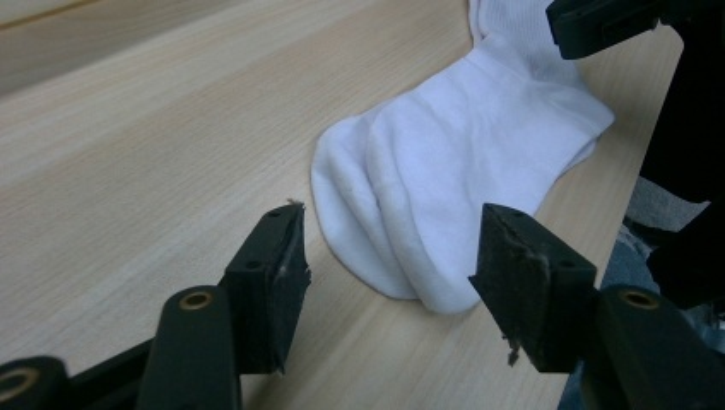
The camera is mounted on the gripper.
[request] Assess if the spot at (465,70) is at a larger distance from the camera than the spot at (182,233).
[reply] Yep.
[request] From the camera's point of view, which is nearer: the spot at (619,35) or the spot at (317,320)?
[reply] The spot at (317,320).
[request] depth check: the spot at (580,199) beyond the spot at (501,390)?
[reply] Yep.
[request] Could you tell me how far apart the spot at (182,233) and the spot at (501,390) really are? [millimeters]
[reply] 127 mm.
